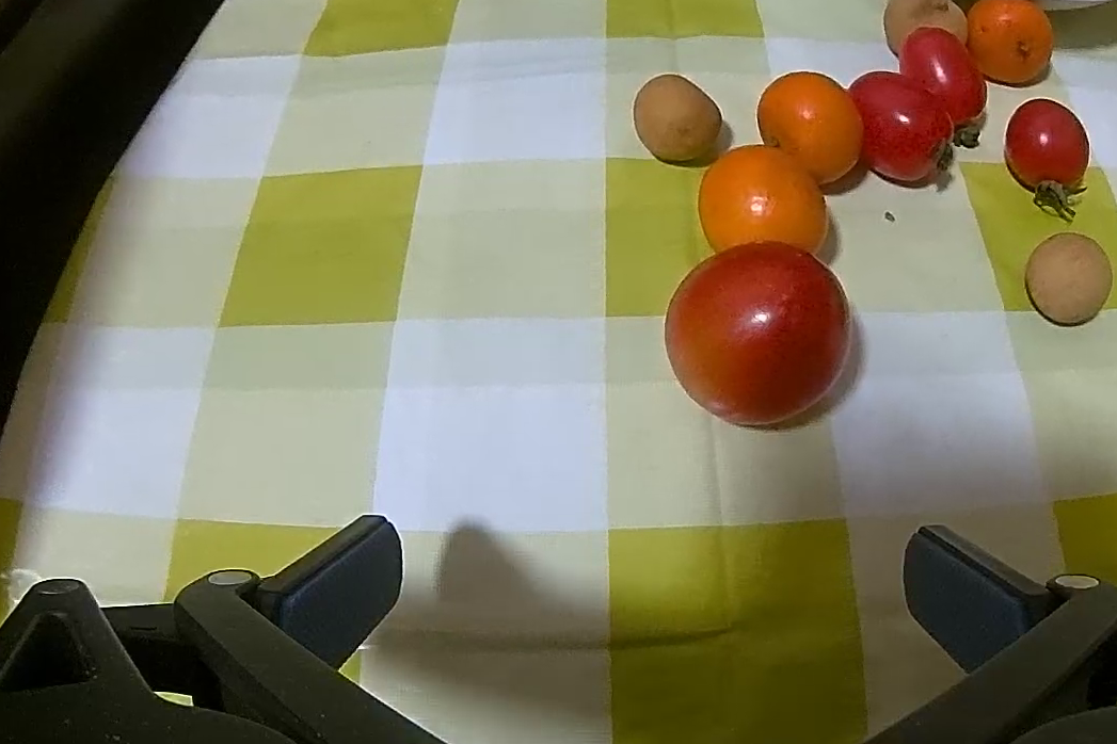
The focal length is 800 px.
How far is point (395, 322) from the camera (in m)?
0.209
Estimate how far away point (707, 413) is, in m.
0.199
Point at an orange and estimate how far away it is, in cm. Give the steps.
Position in the image: (763, 201)
Opposite edges: (698, 198), (825, 199)
Size in pixels = sqrt((825 - 698)^2 + (199 - 198)^2) = 127 px
Real size ≈ 3.3 cm
Depth = focal length * real size / size in pixels = 800 * 3.3 / 127 = 20.8 cm
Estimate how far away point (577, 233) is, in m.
0.225
